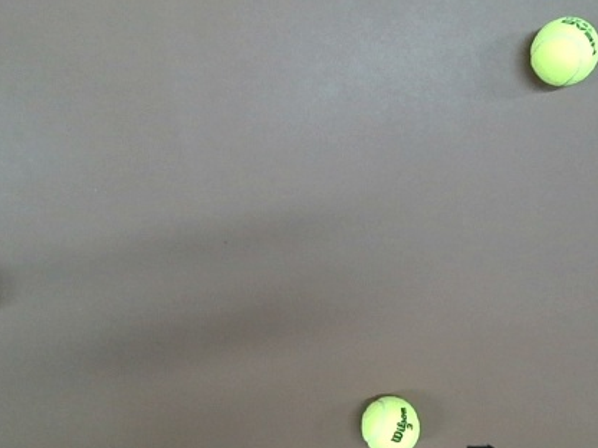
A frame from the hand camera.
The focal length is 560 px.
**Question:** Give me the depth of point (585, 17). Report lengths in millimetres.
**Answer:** approximately 582 millimeters

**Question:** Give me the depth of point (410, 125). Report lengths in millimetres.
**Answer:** approximately 610 millimeters

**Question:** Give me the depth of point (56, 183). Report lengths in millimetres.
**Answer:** approximately 637 millimeters

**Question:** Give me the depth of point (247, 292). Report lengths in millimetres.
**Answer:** approximately 650 millimeters

